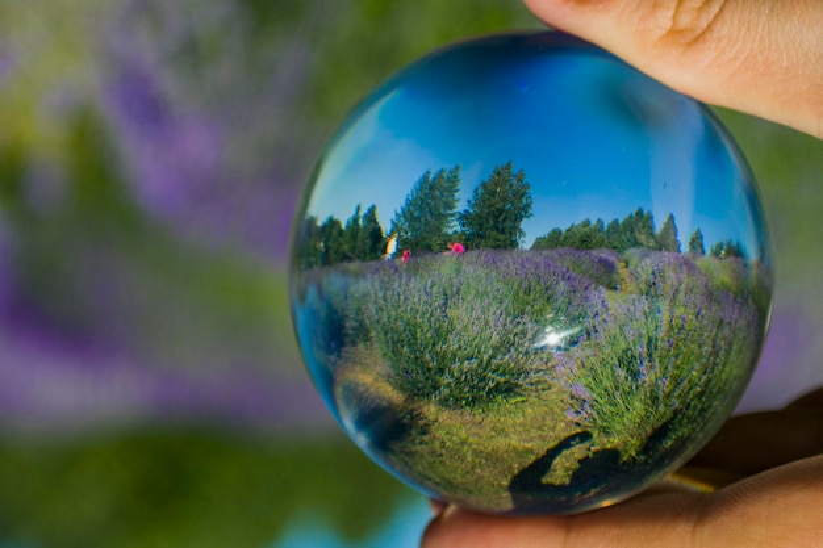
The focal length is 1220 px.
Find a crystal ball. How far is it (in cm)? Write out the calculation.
Pixel: (530, 276)
Endpoints: (329, 142), (731, 410)
Apparent size = √((731 − 329)² + (410 − 142)²) = 483 px
Actual size ≈ 8.0 cm
Distance from the camera = focal length × actual size ÷ apparent size = 1220 × 8.0 ÷ 483 = 20.2 cm
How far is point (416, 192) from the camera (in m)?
0.198
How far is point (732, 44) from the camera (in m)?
0.215
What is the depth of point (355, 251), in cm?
20.6
